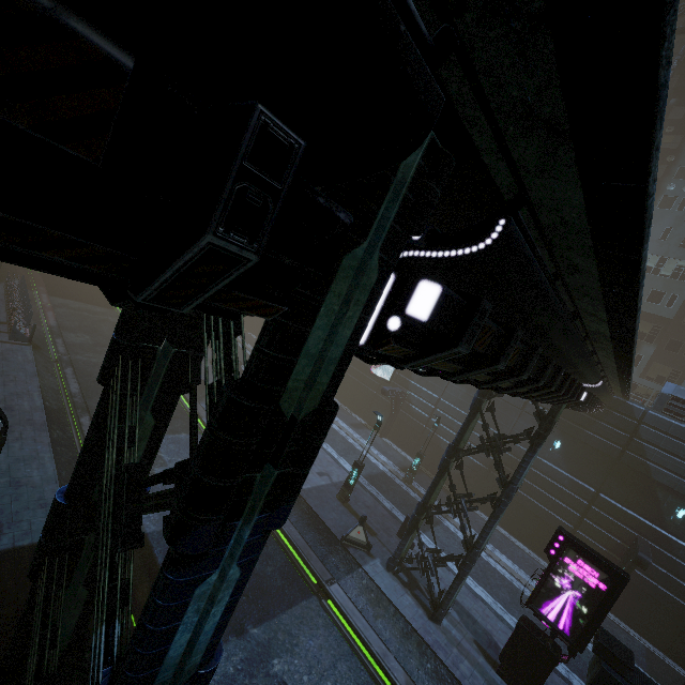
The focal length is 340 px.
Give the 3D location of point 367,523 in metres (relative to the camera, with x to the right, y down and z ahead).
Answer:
(1.36, 9.77, 18.45)

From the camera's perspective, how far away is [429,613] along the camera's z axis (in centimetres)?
1444

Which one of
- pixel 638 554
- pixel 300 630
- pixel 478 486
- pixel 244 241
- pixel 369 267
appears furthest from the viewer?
pixel 478 486

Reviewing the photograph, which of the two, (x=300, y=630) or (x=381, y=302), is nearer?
(x=381, y=302)

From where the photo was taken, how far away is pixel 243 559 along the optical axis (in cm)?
315

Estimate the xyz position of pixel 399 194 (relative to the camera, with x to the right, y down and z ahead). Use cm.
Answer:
(44, -113, 262)

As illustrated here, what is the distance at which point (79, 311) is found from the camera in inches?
1251

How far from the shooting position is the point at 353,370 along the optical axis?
3594cm

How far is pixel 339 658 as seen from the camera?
12180 millimetres

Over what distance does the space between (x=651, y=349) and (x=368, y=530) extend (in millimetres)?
33815

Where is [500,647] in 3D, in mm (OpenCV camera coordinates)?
(6637, 12801, 14398)

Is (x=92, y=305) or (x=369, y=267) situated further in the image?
(x=92, y=305)

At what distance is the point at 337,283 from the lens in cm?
254

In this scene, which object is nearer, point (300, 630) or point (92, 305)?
point (300, 630)

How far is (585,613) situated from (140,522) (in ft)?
50.9

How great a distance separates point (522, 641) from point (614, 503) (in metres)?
13.3

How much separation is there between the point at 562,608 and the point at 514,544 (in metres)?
12.5

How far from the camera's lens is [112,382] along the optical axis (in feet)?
13.8

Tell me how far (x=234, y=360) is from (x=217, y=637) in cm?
288

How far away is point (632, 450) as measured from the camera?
21.2m

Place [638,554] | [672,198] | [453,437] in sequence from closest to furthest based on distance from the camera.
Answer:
[638,554] < [453,437] < [672,198]

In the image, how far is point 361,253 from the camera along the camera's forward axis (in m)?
2.57

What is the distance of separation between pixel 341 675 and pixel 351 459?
44.3 ft
